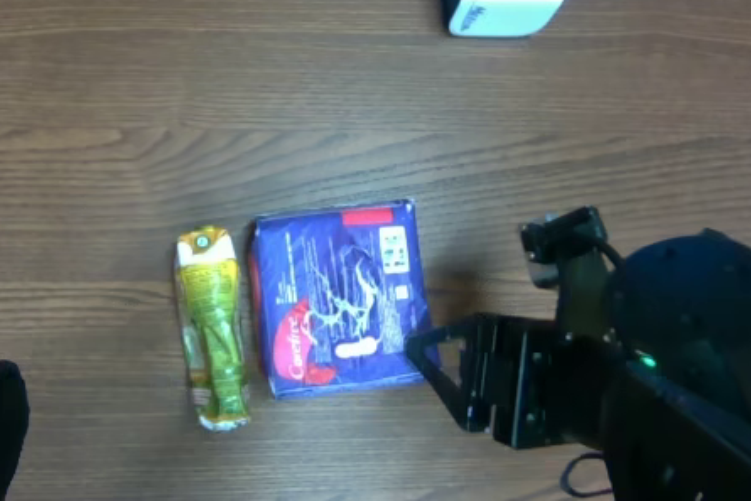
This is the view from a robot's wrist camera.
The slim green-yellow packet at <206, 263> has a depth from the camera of 14.9 in.
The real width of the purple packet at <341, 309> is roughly 4.7 in.
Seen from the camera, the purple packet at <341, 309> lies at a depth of 14.9 in.
